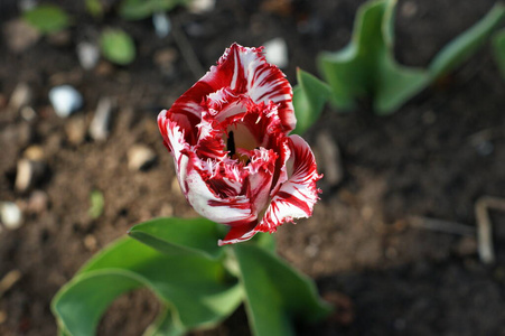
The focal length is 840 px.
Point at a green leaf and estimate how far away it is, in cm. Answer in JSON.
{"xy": [180, 235], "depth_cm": 32.4}
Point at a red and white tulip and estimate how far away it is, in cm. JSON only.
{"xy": [241, 147], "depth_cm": 30.4}
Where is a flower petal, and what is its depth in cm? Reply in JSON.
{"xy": [242, 82], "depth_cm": 28.8}
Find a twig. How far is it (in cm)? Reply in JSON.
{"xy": [441, 225], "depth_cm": 47.0}
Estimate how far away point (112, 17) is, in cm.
55.9
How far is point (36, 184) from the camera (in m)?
0.50
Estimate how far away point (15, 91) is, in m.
0.53
